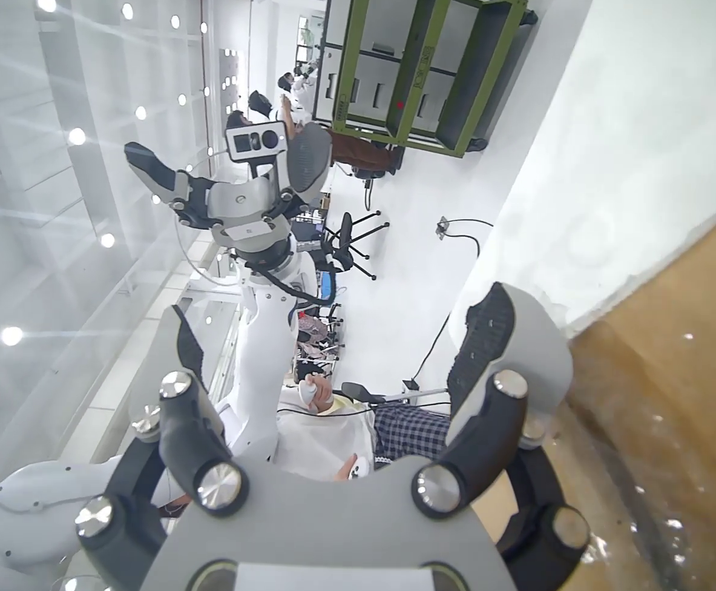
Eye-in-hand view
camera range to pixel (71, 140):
315.8 cm
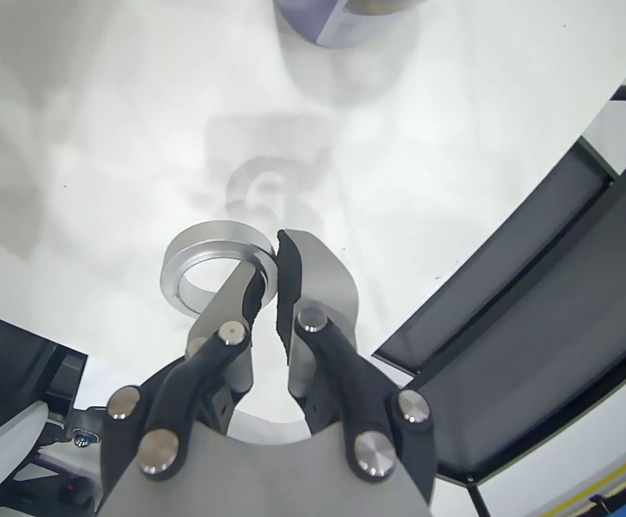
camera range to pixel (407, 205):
17.6 cm
